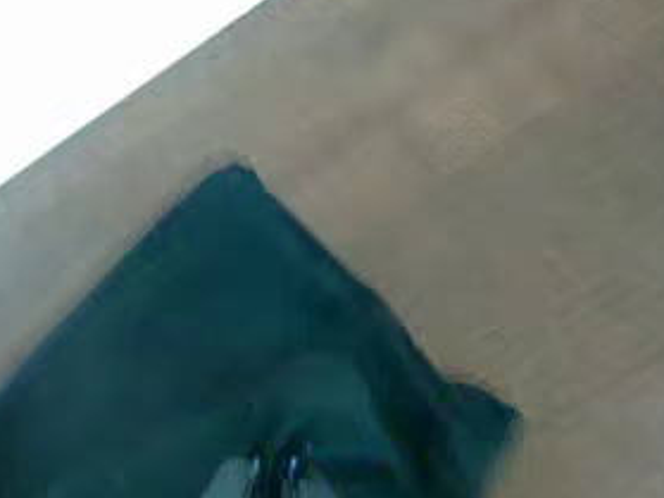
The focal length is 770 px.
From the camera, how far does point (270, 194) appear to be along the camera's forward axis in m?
0.32

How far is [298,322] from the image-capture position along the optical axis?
28.9 cm

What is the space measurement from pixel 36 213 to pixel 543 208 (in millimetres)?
235

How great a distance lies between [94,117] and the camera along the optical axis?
0.38 m

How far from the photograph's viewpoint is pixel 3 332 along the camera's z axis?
34.0cm

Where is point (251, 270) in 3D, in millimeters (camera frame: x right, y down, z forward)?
(-32, 8, 304)

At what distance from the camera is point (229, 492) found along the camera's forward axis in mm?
83

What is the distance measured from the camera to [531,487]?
0.24m

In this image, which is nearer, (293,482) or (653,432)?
(293,482)

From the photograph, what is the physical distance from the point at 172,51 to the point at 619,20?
20.4 centimetres

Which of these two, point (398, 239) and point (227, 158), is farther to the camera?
point (227, 158)

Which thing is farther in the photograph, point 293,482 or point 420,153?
point 420,153

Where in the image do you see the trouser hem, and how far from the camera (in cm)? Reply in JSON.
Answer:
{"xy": [301, 365], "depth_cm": 27.9}

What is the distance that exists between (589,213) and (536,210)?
0.057 ft

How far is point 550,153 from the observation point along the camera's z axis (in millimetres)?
289

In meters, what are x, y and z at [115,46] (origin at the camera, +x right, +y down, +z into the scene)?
(-0.104, -0.097, 0.359)

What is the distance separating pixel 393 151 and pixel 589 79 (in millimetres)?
78

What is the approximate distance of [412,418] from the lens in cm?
25.9
